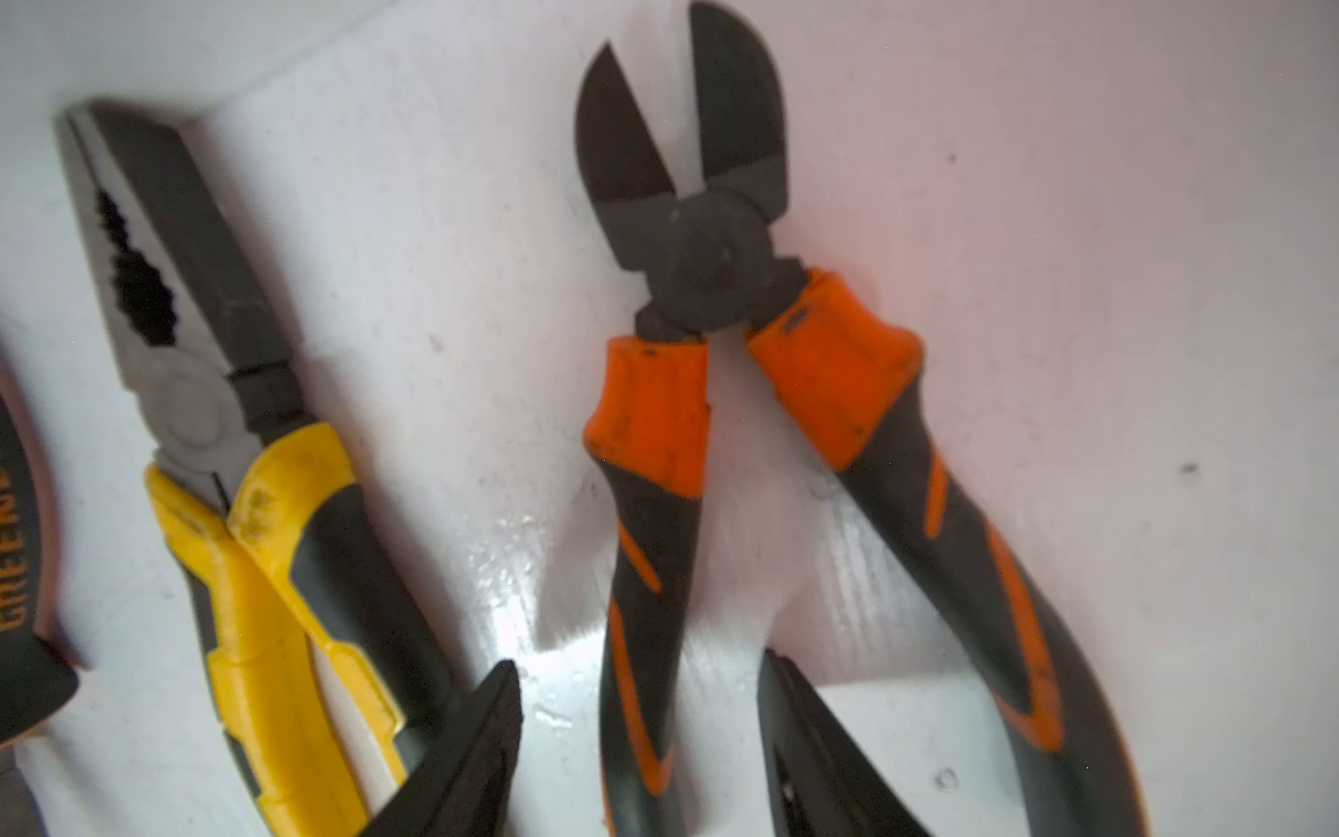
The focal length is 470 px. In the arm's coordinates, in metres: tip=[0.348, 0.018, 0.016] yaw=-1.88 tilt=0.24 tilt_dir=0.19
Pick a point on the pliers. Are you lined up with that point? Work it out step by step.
Pliers: pixel (844, 364)
Where the gripper would land: (656, 685)
Offset right in the picture: about 0.027 m
Offset up in the picture: about 0.063 m
Picture right, in the arm's axes = (cos(yaw), sin(yaw)) = (cos(-1.88), sin(-1.88)) = (-0.304, -0.953)
Picture up, in the arm's axes = (-sin(yaw), cos(yaw)) = (0.953, -0.304)
Move = offset right * picture right + offset up * picture up = 0.027 * (-0.304, -0.953) + 0.063 * (0.953, -0.304) = (0.052, -0.045) m
Target = tip + move = (0.348, 0.018) + (0.052, -0.045) = (0.400, -0.027) m
Distance to move = sqrt(0.052^2 + (-0.045)^2) = 0.069 m
Lined up (within 0.02 m)? 0.069 >= 0.02, so no
